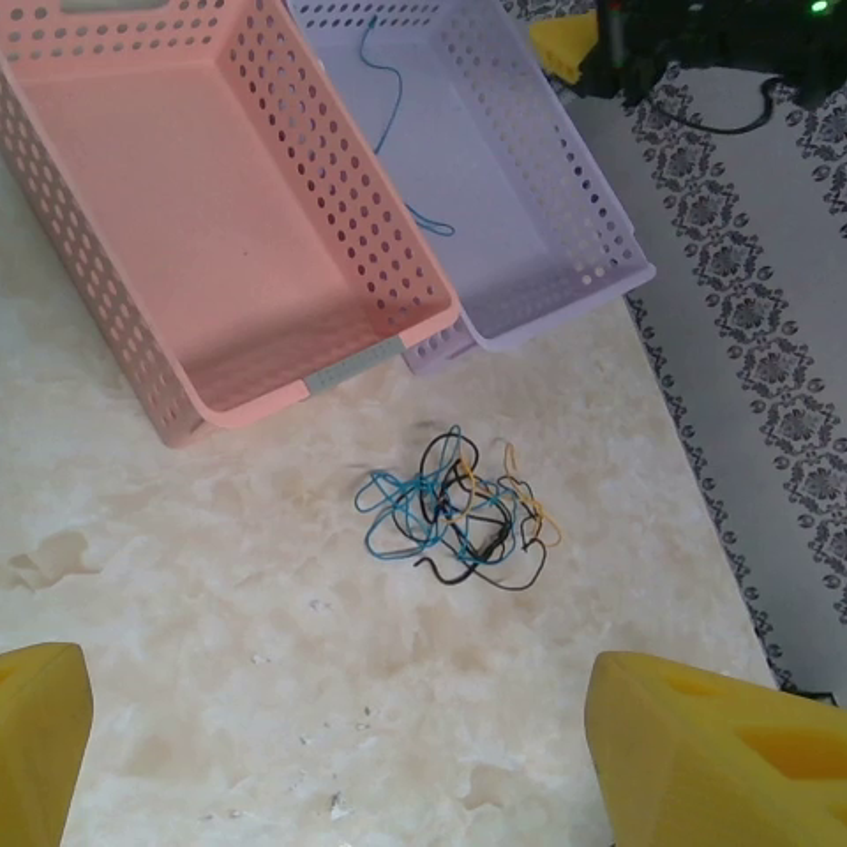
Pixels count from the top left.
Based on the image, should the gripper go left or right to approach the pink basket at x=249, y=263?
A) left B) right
A
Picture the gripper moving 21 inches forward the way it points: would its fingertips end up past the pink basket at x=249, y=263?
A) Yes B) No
A
